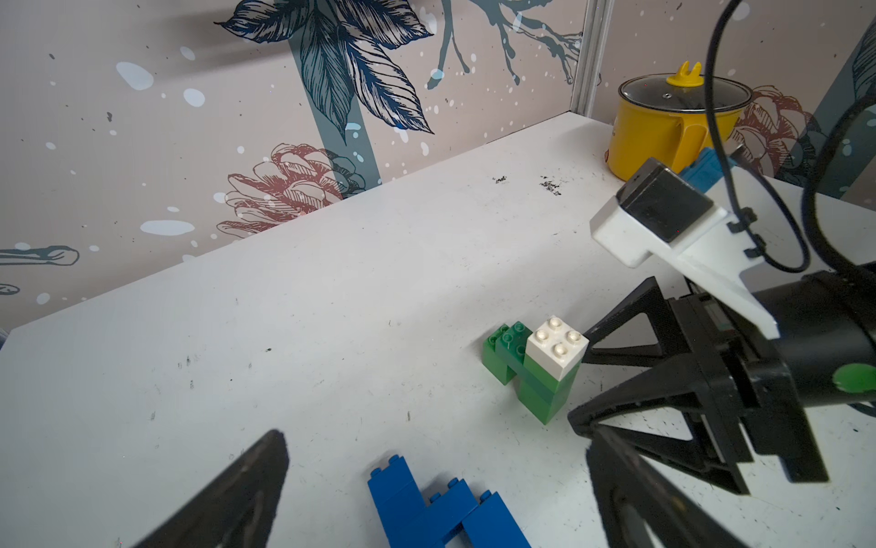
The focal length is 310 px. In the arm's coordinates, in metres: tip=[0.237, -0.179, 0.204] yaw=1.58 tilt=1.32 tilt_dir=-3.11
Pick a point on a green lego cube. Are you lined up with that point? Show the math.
Green lego cube: pixel (491, 360)
Where the gripper would land if lowered straight down: below the image
Error right in the image ≈ 0.039 m
Error up in the image ≈ 0.136 m
Image right, in the arm's axes = (cos(yaw), sin(yaw)) = (cos(1.58), sin(1.58)) = (-0.009, 1.000)
Image up, in the arm's axes = (-sin(yaw), cos(yaw)) = (-1.000, -0.009)
Move = error right × image right + error up × image up = 0.039 × (-0.009, 1.000) + 0.136 × (-1.000, -0.009) = (-0.136, 0.038) m
Target = tip + move = (0.237, -0.179) + (-0.136, 0.038) = (0.101, -0.141) m
Distance to move = √((-0.136)² + 0.038²) = 0.141 m
Lined up (within 0.02 m)? 0.141 ≥ 0.02, so no
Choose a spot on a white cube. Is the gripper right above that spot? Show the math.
White cube: pixel (555, 343)
Where the gripper would land if lowered straight down: below the image
Error right in the image ≈ 0.080 m
Error up in the image ≈ 0.098 m
Image right, in the arm's axes = (cos(yaw), sin(yaw)) = (cos(1.58), sin(1.58)) = (-0.009, 1.000)
Image up, in the arm's axes = (-sin(yaw), cos(yaw)) = (-1.000, -0.009)
Move = error right × image right + error up × image up = 0.080 × (-0.009, 1.000) + 0.098 × (-1.000, -0.009) = (-0.099, 0.079) m
Target = tip + move = (0.237, -0.179) + (-0.099, 0.079) = (0.138, -0.100) m
Distance to move = √((-0.099)² + 0.079²) = 0.127 m
Lined up (within 0.02 m)? 0.127 ≥ 0.02, so no
